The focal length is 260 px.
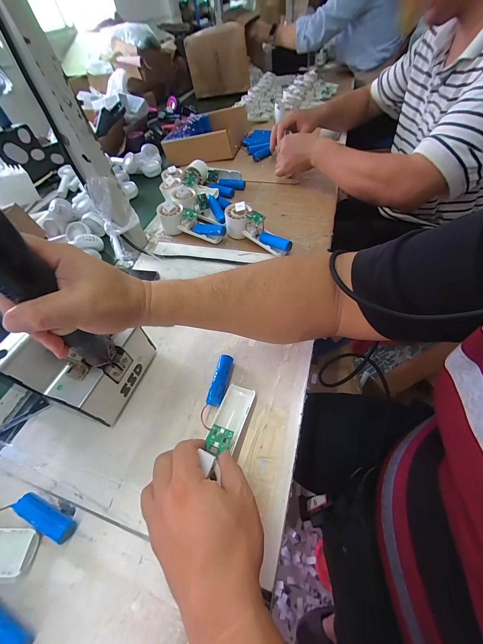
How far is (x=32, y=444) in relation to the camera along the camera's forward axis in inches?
13.72

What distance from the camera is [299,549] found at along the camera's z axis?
79.0cm

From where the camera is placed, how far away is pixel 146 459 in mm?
325

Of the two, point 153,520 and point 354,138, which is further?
point 354,138

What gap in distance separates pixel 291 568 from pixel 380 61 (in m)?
1.91

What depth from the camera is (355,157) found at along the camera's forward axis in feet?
1.71

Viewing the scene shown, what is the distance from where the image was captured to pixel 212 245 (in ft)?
1.83

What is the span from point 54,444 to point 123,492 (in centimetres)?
12.3

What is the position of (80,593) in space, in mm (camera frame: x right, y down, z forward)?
(-160, 271, 256)

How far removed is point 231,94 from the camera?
50.66 inches

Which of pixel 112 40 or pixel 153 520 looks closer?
pixel 153 520

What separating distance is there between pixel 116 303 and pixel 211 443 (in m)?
0.19

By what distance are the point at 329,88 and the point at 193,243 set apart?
0.99 m

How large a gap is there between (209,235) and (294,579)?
0.99m

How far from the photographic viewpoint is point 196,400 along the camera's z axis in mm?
360

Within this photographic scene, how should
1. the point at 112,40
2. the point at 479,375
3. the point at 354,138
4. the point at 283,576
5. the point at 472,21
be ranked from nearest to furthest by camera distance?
the point at 479,375 → the point at 472,21 → the point at 283,576 → the point at 354,138 → the point at 112,40

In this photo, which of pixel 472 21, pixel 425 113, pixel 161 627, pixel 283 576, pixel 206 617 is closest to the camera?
pixel 206 617

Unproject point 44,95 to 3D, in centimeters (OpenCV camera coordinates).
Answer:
(-28.1, -32.3, 36.5)

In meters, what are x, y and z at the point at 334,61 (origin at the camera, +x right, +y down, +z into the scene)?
(0.442, -1.232, 1.213)

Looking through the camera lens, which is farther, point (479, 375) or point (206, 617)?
point (479, 375)

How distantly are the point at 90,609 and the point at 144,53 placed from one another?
1.85 meters

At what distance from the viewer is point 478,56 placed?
451mm

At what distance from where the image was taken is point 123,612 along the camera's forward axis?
24.6cm
